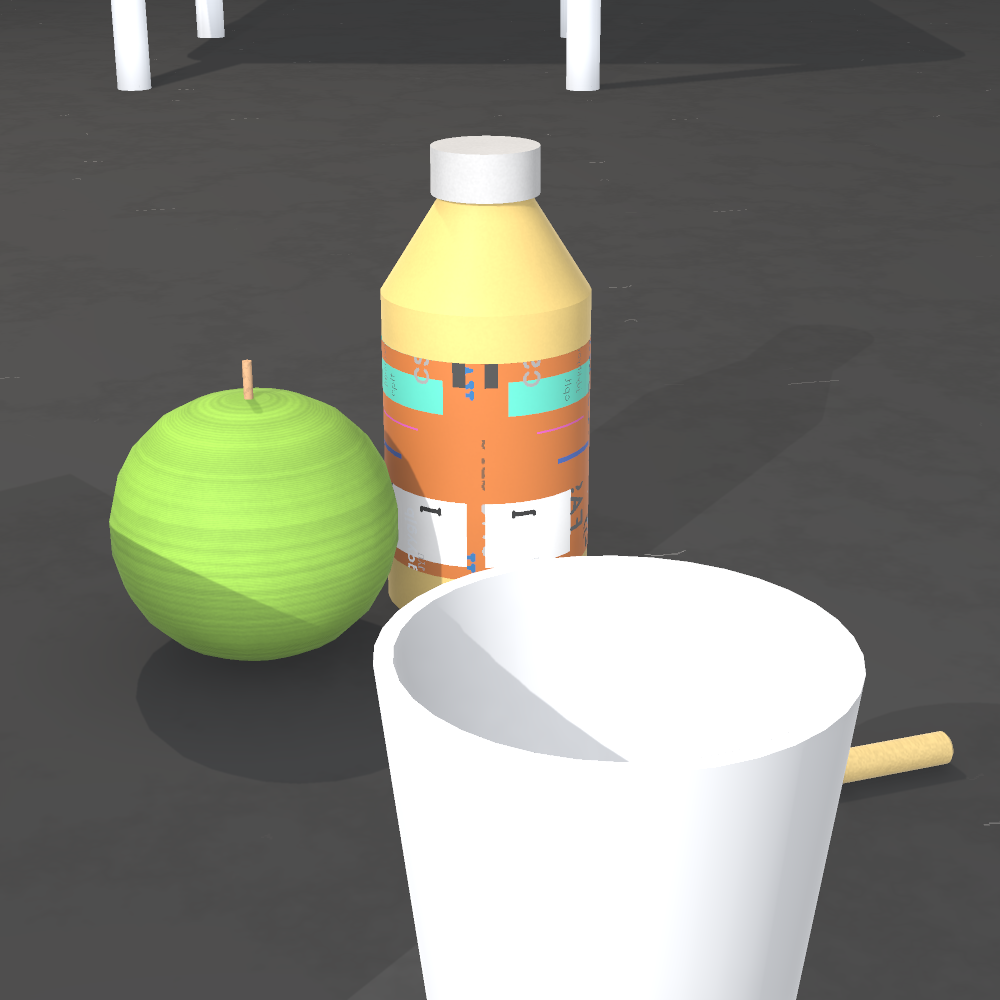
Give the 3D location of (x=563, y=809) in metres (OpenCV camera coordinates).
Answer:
(0.009, 0.042, 0.238)

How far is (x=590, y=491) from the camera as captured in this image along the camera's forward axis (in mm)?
602

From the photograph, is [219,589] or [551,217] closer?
[219,589]

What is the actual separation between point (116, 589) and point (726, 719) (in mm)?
273

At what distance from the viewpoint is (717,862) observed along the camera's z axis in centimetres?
24.4

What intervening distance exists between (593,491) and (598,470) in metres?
0.021

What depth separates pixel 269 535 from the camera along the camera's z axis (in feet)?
1.449

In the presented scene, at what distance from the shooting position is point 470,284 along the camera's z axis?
0.468 meters

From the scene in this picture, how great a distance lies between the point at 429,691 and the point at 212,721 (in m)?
0.176

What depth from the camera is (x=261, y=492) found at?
44.2 cm

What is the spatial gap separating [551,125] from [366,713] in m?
0.929

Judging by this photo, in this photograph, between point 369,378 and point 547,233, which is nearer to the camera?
point 547,233

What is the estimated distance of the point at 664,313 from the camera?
0.817m

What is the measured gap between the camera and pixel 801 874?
10.12 inches

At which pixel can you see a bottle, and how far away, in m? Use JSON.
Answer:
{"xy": [485, 374], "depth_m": 0.472}

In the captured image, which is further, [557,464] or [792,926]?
[557,464]

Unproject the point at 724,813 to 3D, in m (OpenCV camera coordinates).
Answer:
(0.030, 0.043, 0.240)

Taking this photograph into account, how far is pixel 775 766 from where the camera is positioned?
0.789 ft
